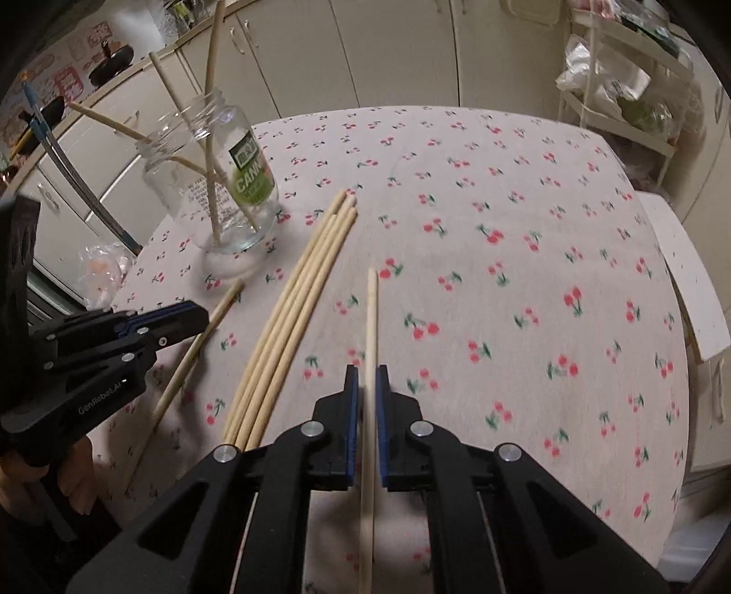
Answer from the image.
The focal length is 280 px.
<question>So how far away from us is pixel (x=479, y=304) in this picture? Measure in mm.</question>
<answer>Roughly 145 mm</answer>
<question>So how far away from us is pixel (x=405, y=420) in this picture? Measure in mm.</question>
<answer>Roughly 86 mm</answer>
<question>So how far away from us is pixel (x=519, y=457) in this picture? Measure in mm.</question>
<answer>Roughly 63 mm</answer>
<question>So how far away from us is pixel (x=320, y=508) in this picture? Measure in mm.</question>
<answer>Roughly 108 mm</answer>
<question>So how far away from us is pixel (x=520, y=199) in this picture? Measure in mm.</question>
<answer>Roughly 175 mm</answer>
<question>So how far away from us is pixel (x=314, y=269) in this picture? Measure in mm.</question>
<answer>Roughly 177 mm</answer>
